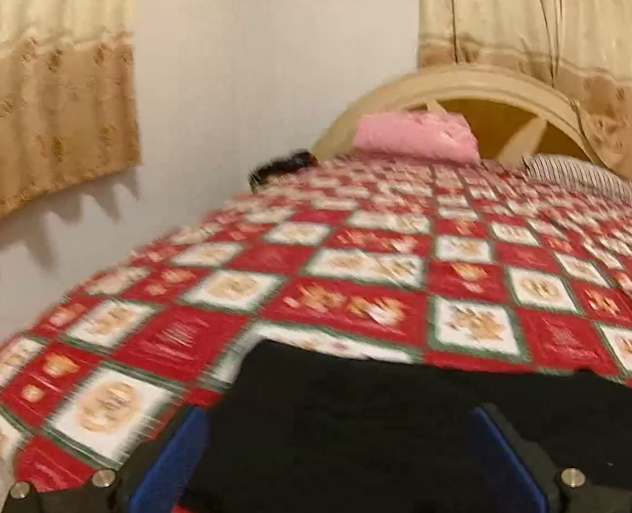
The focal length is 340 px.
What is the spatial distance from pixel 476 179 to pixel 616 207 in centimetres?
58.1

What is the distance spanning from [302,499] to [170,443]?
0.082m

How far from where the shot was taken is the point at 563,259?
397 mm

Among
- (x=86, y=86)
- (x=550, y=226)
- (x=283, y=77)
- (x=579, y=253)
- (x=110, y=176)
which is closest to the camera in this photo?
(x=579, y=253)

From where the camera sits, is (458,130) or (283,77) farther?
(283,77)

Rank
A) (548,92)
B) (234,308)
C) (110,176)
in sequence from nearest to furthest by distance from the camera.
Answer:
(234,308) → (110,176) → (548,92)

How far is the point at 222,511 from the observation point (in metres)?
0.122

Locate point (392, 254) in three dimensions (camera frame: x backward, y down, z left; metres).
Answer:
(-0.427, -0.004, -0.097)

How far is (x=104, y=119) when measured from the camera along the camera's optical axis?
3.340 ft

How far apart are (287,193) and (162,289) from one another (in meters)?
0.503

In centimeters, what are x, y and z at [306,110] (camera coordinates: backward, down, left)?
(-185.8, -85.4, 6.5)

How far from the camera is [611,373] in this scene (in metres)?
0.191

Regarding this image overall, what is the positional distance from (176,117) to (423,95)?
123.4cm

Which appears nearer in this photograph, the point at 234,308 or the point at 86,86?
the point at 234,308

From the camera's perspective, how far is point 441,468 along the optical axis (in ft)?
0.434

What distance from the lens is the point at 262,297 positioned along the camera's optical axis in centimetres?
33.5

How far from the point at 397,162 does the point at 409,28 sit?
0.894m

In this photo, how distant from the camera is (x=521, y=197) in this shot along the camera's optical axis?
811 millimetres

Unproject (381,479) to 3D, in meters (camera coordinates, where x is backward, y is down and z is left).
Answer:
(-0.132, 0.104, -0.030)

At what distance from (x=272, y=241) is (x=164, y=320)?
21.9cm

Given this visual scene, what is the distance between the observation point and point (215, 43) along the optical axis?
5.297 feet

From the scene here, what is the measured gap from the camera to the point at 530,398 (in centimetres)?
16.7

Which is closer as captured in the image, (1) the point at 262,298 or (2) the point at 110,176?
(1) the point at 262,298
